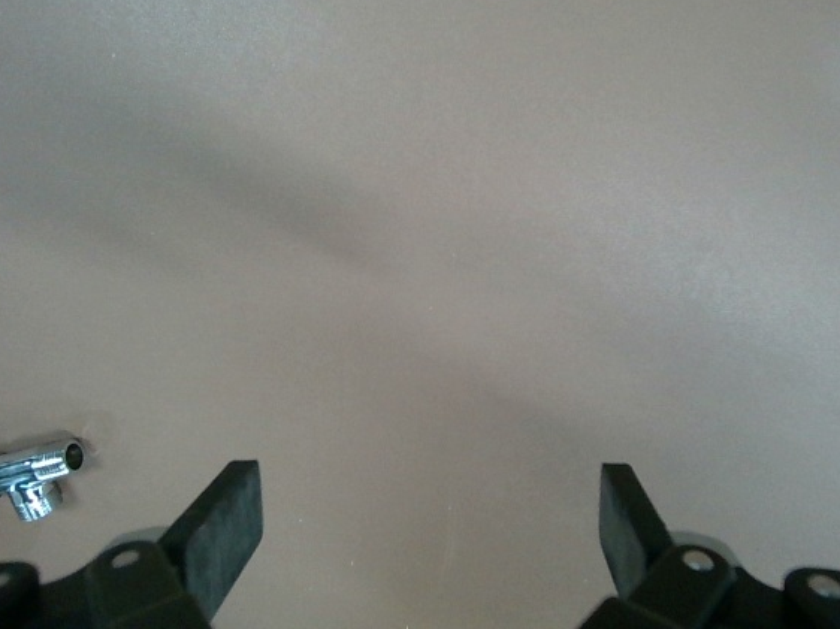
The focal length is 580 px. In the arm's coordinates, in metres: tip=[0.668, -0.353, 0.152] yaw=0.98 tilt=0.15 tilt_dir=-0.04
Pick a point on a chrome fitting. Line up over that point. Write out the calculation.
Chrome fitting: pixel (36, 468)
Spot straight below the gripper: (425, 330)
Error right in the picture ≈ -0.205 m
Error up in the picture ≈ -0.062 m
Picture right, in the arm's axes = (cos(yaw), sin(yaw)) = (cos(0.98), sin(0.98)) = (0.557, 0.830)
Picture up, in the arm's axes = (-sin(yaw), cos(yaw)) = (-0.830, 0.557)
Move = error right × picture right + error up × picture up = -0.205 × (0.557, 0.830) + (-0.062) × (-0.830, 0.557) = (-0.063, -0.205) m
New position = tip + move = (0.668, -0.353) + (-0.063, -0.205) = (0.605, -0.558) m
Length of the move = √((-0.063)² + (-0.205)²) = 0.214 m
Lined up before the move (within 0.02 m)? 0.214 ≥ 0.02, so no
